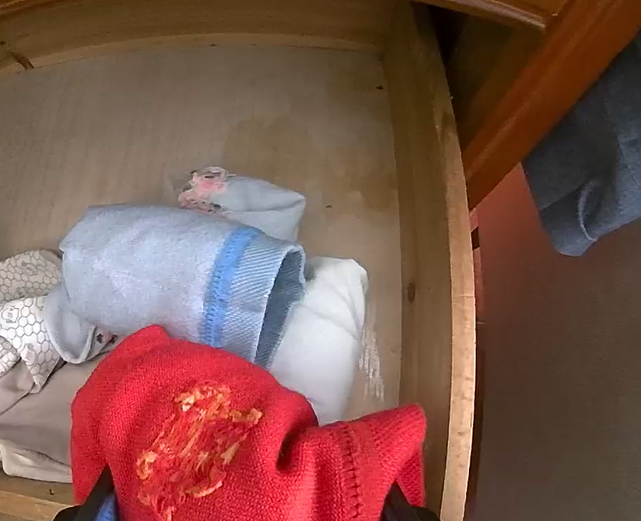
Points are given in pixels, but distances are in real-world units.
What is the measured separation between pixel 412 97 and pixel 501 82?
0.070 metres

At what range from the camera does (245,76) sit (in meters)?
0.272

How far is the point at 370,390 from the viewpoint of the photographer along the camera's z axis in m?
0.217

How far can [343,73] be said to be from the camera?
11.08 inches

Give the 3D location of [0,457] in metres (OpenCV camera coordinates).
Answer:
(-0.154, 0.089, 0.150)

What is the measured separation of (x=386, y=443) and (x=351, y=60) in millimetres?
266

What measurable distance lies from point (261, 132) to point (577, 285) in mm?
237

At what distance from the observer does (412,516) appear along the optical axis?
0.267ft

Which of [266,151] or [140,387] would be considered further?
[266,151]

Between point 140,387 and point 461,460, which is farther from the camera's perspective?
point 461,460

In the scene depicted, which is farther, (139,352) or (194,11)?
(194,11)

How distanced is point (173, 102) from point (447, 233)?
19.0 centimetres

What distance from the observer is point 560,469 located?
10.07 inches

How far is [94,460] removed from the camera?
0.094 m

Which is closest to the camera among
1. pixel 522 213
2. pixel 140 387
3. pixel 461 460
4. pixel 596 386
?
pixel 140 387

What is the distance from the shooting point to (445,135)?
19.5cm

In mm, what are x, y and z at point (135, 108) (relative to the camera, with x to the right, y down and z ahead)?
(-116, -106, 257)

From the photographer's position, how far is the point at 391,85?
0.270 m

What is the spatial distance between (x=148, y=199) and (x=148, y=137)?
0.148 ft

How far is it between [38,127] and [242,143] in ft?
0.485

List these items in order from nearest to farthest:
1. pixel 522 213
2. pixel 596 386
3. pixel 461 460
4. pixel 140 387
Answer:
pixel 140 387 < pixel 461 460 < pixel 596 386 < pixel 522 213

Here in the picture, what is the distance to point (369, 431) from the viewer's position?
9.9 cm

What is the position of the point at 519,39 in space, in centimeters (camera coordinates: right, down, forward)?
(8.3, -9.4, 14.8)
